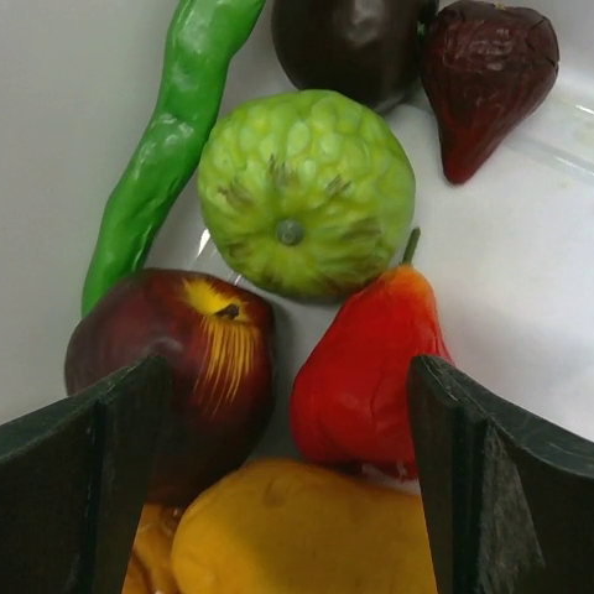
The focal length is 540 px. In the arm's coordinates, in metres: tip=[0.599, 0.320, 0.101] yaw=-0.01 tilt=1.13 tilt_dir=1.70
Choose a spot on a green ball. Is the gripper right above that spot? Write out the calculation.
Green ball: pixel (306, 172)
Going straight down, the gripper lands at: (308, 372)
Gap right in the image ≈ 0.006 m
Gap up in the image ≈ 0.058 m
Image right, in the arm's axes = (cos(yaw), sin(yaw)) = (cos(-0.01), sin(-0.01)) = (1.000, -0.010)
Image up, in the arm's axes = (-sin(yaw), cos(yaw)) = (0.010, 1.000)
Move = gap right * image right + gap up * image up = 0.006 * (1.000, -0.010) + 0.058 * (0.010, 1.000) = (0.007, 0.058) m
New position = tip + move = (0.599, 0.320) + (0.007, 0.058) = (0.606, 0.378) m
Distance to move = sqrt(0.007^2 + 0.058^2) = 0.058 m
Lined up (within 0.02 m)? 0.058 >= 0.02, so no
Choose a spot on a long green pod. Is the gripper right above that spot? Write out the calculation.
Long green pod: pixel (212, 25)
Going straight down, the gripper lands at: (308, 372)
Gap right in the image ≈ -0.020 m
Gap up in the image ≈ 0.105 m
Image right, in the arm's axes = (cos(yaw), sin(yaw)) = (cos(-0.01), sin(-0.01)) = (1.000, -0.010)
Image up, in the arm's axes = (-sin(yaw), cos(yaw)) = (0.010, 1.000)
Move = gap right * image right + gap up * image up = -0.020 * (1.000, -0.010) + 0.105 * (0.010, 1.000) = (-0.019, 0.105) m
New position = tip + move = (0.599, 0.320) + (-0.019, 0.105) = (0.580, 0.425) m
Distance to move = sqrt((-0.019)^2 + 0.105^2) = 0.107 m
Lined up (within 0.02 m)? 0.107 >= 0.02, so no
